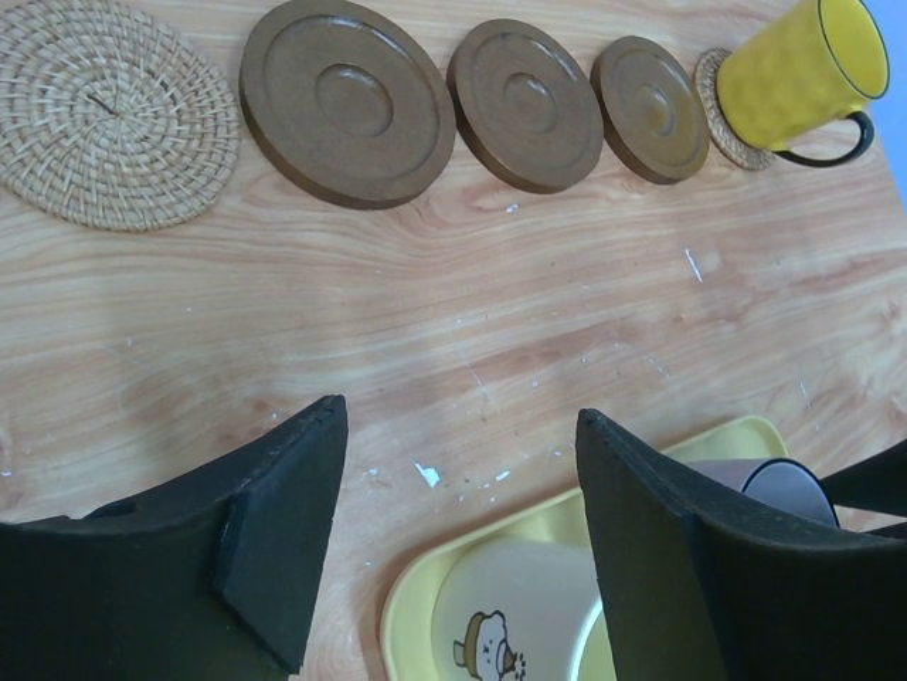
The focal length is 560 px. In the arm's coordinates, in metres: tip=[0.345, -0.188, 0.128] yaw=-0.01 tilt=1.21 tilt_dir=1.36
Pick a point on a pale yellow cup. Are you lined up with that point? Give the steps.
Pale yellow cup: pixel (811, 71)
Where the gripper would land if lowered straight down: (339, 448)
Gap right in the picture ≈ 0.285 m
Gap up in the picture ≈ 0.271 m
Picture right, in the arm's axes = (cos(yaw), sin(yaw)) = (cos(-0.01), sin(-0.01)) = (1.000, -0.010)
Picture up, in the arm's axes = (-sin(yaw), cos(yaw)) = (0.010, 1.000)
Move = gap right · picture right + gap up · picture up = 0.285 · (1.000, -0.010) + 0.271 · (0.010, 1.000) = (0.288, 0.268) m
Target = tip + move = (0.345, -0.188) + (0.288, 0.268) = (0.633, 0.080) m
Length of the move = √(0.288² + 0.268²) = 0.393 m
Lined up (within 0.02 m)? 0.393 ≥ 0.02, so no
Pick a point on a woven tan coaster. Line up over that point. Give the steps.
Woven tan coaster: pixel (121, 119)
Where the gripper would land if lowered straight down: (339, 448)
Gap right in the picture ≈ -0.106 m
Gap up in the picture ≈ 0.125 m
Picture right, in the arm's axes = (cos(yaw), sin(yaw)) = (cos(-0.01), sin(-0.01)) = (1.000, -0.010)
Picture up, in the arm's axes = (-sin(yaw), cos(yaw)) = (0.010, 1.000)
Move = gap right · picture right + gap up · picture up = -0.106 · (1.000, -0.010) + 0.125 · (0.010, 1.000) = (-0.105, 0.126) m
Target = tip + move = (0.345, -0.188) + (-0.105, 0.126) = (0.240, -0.062) m
Length of the move = √((-0.105)² + 0.126²) = 0.164 m
Lined up already (within 0.02 m)? 0.164 ≥ 0.02, so no
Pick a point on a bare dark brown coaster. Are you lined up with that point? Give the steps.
Bare dark brown coaster: pixel (656, 126)
Where the gripper would land if lowered straight down: (339, 448)
Gap right in the picture ≈ 0.205 m
Gap up in the picture ≈ 0.239 m
Picture right, in the arm's axes = (cos(yaw), sin(yaw)) = (cos(-0.01), sin(-0.01)) = (1.000, -0.010)
Picture up, in the arm's axes = (-sin(yaw), cos(yaw)) = (0.010, 1.000)
Move = gap right · picture right + gap up · picture up = 0.205 · (1.000, -0.010) + 0.239 · (0.010, 1.000) = (0.207, 0.237) m
Target = tip + move = (0.345, -0.188) + (0.207, 0.237) = (0.552, 0.049) m
Length of the move = √(0.207² + 0.237²) = 0.315 m
Lined up (within 0.02 m)? 0.315 ≥ 0.02, so no
